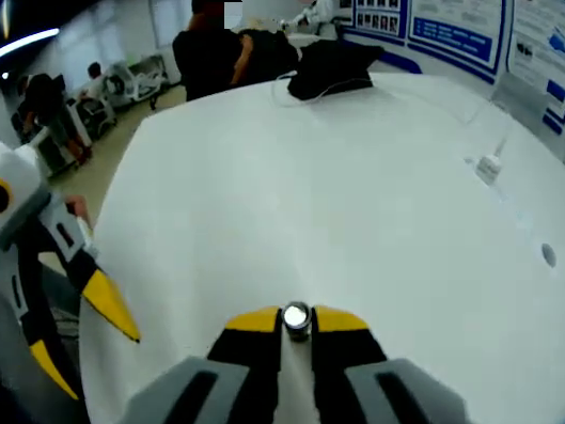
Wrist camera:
Give me the range from the camera to the point at (344, 266).
0.188 metres.
How much is the distance from the point at (469, 225) to the point at (204, 112)?
0.524 metres.
what depth is the point at (262, 280) at
0.187 metres.
For my depth test, please say which of the point at (152, 214) and the point at (204, 112) is the farther object.
The point at (204, 112).
